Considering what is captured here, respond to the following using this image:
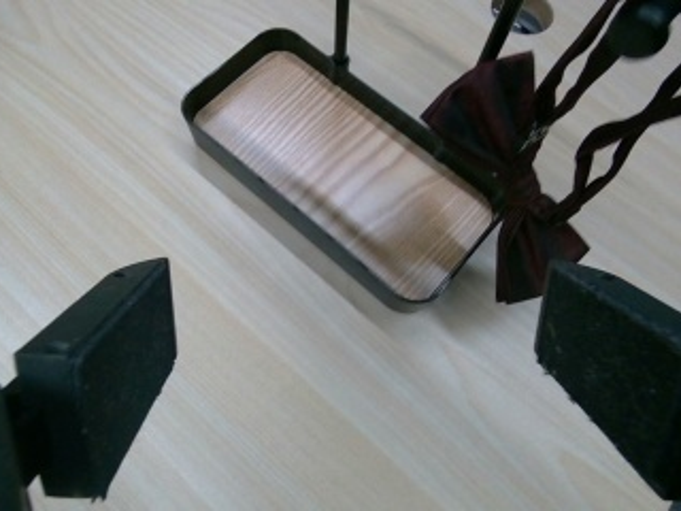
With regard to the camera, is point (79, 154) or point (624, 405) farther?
point (79, 154)

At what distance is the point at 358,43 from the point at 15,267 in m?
0.28

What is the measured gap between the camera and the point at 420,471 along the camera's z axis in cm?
25.1

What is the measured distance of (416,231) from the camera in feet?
0.95

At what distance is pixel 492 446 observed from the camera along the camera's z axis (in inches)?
10.18

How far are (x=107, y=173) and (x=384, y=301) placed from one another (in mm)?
199

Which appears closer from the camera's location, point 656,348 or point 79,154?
point 656,348

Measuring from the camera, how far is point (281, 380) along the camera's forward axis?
0.26 meters

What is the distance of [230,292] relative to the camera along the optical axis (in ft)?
0.91

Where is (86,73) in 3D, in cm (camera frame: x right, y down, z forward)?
(-18.5, -13.2, 32.4)

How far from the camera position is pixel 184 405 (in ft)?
0.83

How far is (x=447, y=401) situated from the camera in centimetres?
26.5

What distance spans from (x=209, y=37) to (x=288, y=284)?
0.671ft

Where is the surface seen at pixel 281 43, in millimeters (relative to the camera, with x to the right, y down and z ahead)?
(-42, -150, 324)

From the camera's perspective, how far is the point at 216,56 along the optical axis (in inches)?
13.31

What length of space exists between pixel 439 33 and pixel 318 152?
0.489 ft

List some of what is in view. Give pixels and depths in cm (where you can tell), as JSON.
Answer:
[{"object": "wood-lined tray", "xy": [335, 160], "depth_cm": 30.4}, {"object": "dark red bow tie", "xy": [513, 213]}]
